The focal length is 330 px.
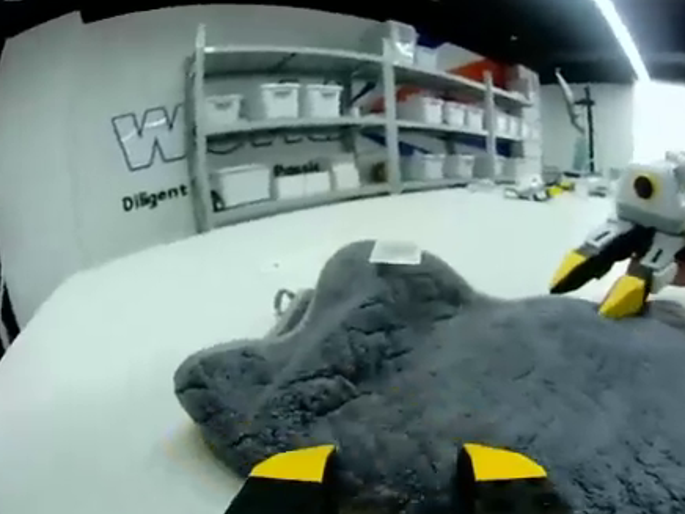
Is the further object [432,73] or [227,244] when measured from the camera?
[432,73]

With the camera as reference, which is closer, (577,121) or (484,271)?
(484,271)

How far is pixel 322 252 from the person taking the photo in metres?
0.543

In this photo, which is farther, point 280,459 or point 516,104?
point 516,104

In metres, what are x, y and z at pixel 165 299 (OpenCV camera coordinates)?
(-0.252, 0.051, 0.423)

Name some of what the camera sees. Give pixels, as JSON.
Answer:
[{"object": "white table", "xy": [88, 428]}, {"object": "shelf rack", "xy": [340, 129]}, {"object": "white label", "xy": [395, 252]}, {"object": "grey fluffy towel", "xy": [514, 381]}]

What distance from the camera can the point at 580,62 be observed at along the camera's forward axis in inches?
143.42

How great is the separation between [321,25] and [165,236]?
2.392 meters

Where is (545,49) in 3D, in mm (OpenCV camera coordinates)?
(2689, -3127, 3444)

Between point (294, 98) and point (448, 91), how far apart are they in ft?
7.052

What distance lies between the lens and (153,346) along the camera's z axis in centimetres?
29.2

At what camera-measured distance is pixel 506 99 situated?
12.081 feet

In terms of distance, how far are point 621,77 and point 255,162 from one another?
17.768ft

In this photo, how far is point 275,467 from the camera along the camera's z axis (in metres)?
0.102

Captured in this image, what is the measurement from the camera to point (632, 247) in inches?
8.77

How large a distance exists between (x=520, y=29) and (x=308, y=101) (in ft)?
10.107

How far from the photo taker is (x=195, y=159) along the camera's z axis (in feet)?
7.843

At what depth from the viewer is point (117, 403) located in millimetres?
204
